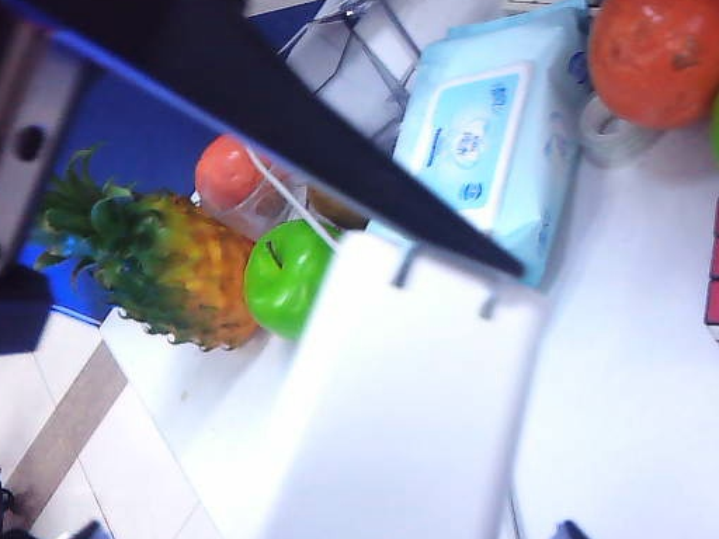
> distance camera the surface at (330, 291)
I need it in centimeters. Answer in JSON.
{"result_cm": 8.9}
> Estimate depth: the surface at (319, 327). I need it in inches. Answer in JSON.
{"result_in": 3.5}
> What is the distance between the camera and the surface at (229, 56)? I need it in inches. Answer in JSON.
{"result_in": 3.3}
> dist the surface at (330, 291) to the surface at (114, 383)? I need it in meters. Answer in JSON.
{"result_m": 1.976}
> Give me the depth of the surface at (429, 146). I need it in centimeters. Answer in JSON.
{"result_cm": 40.4}
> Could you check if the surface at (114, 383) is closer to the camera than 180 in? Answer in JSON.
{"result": true}
